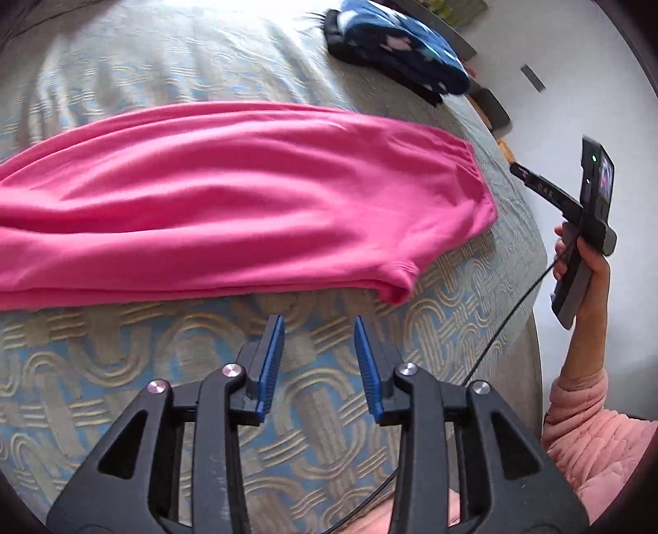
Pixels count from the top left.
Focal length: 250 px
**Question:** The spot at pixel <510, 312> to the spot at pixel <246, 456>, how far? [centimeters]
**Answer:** about 34.5 centimeters

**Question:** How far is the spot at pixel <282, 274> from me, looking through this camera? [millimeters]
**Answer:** about 140 millimeters

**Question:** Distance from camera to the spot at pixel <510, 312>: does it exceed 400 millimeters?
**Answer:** no

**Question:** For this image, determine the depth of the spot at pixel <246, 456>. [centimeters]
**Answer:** about 11.0 centimeters

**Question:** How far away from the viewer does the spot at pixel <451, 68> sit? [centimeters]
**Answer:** about 28.1 centimeters

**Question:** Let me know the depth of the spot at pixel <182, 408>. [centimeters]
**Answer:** about 6.1 centimeters

